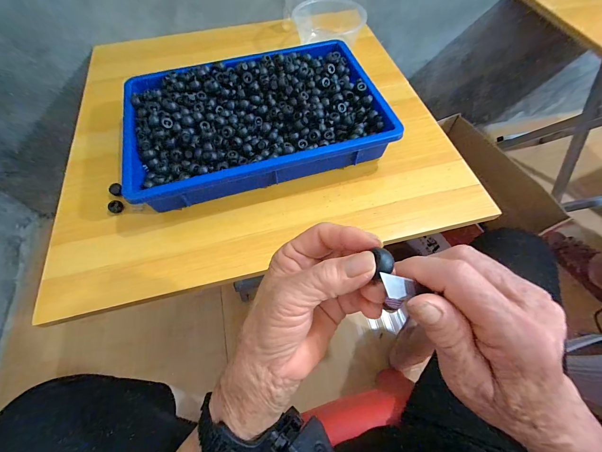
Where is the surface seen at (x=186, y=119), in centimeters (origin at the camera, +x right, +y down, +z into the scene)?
(-16.1, -15.0, 37.9)

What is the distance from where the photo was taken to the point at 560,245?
859 mm

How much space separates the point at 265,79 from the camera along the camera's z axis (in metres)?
0.420

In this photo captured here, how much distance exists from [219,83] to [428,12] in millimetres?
630

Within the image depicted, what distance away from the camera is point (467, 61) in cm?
84.3

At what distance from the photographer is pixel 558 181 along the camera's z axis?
2.810ft

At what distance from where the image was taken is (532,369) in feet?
0.417

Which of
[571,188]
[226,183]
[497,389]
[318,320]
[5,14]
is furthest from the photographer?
[571,188]

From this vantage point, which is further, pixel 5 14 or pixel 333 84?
pixel 5 14

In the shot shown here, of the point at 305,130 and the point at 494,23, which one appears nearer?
the point at 305,130

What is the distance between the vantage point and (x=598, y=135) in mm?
1044

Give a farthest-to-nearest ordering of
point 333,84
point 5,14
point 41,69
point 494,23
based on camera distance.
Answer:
1. point 494,23
2. point 41,69
3. point 5,14
4. point 333,84

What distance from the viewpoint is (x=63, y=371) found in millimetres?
754

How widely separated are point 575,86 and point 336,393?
4.600 ft

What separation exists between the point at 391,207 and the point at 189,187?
0.271 metres

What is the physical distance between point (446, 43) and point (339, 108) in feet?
2.072

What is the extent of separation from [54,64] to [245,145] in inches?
23.37

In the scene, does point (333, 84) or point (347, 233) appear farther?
point (333, 84)

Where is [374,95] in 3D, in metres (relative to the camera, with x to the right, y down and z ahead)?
(0.108, -0.194, 0.400)

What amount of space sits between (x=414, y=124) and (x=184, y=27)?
0.529 meters

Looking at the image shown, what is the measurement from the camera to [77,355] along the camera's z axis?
755 millimetres

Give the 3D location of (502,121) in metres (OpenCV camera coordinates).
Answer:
(0.847, -0.441, 1.137)

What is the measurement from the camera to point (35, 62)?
2.002 feet
